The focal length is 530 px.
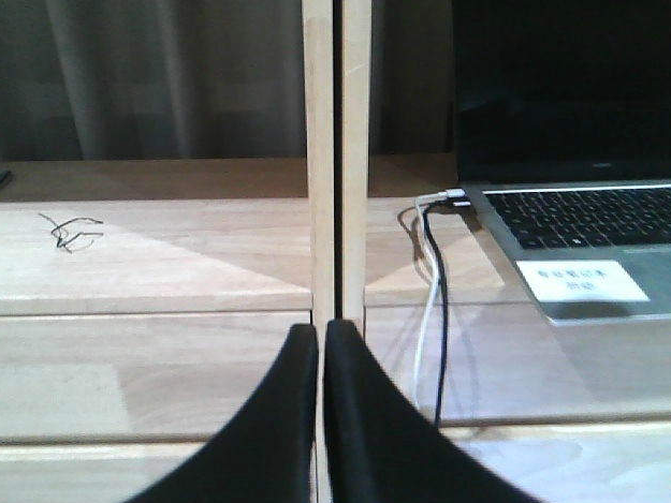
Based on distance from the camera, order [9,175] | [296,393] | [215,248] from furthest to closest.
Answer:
[9,175], [215,248], [296,393]

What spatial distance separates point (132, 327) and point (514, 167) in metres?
0.411

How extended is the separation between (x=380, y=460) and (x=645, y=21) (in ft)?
2.113

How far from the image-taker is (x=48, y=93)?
2.351 feet

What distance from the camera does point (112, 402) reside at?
47.2 cm

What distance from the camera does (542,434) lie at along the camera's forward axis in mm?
514

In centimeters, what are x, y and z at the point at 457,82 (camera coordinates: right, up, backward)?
(12.8, 17.8, -55.5)

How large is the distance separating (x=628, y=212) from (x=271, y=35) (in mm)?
469

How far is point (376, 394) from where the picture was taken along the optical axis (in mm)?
87

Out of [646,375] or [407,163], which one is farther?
[407,163]

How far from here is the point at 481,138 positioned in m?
0.566

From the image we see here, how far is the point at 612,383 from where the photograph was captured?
0.484 meters

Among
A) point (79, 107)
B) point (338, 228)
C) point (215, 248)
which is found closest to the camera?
point (338, 228)

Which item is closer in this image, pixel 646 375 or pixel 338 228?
pixel 338 228

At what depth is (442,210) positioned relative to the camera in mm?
543

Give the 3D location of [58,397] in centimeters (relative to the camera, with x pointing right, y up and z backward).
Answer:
(-24.0, -12.6, -46.6)

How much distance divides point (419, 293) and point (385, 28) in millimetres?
400

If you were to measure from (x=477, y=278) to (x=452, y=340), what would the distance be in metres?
0.057

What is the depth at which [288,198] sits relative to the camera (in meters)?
0.567

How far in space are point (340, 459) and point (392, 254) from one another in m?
0.401

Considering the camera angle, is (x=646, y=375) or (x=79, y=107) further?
(x=79, y=107)

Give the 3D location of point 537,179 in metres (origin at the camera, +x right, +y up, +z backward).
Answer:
(0.217, 0.078, -0.576)

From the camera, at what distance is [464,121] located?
56.2 cm
